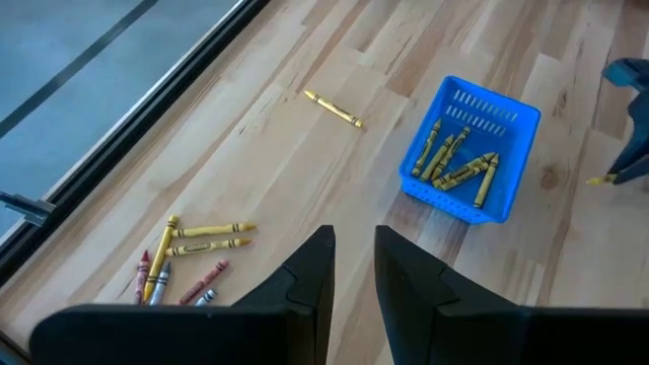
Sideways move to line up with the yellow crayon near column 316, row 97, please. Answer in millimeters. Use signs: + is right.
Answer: -25
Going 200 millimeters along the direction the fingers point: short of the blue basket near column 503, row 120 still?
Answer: yes
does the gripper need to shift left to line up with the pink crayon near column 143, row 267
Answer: yes
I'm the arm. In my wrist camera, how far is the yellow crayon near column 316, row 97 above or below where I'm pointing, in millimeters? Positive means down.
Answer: -15
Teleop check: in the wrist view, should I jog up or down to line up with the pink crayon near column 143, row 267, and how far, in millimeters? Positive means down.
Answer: 146
